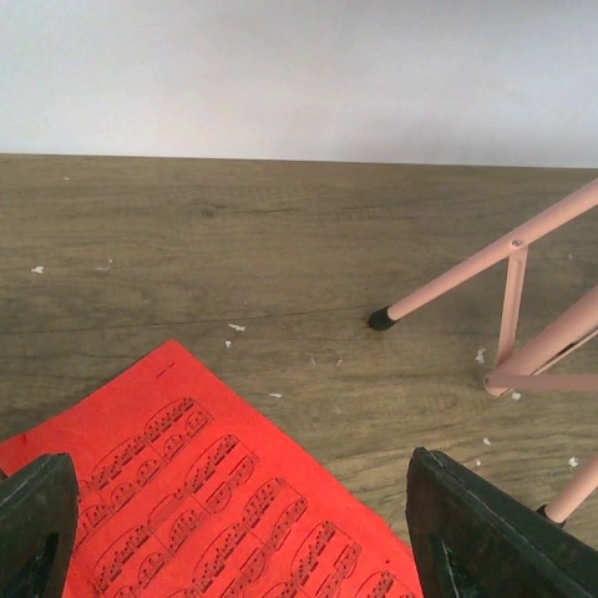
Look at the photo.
[request] To move the red page located at (202, 503) toward the frame edge it is already nearest, should the wrist yaw left or right?
[reply] right
[request] Would the left arm have the shorter reach to the red page located at (202, 503), if arms stood at the photo's left and right edges?
[reply] yes
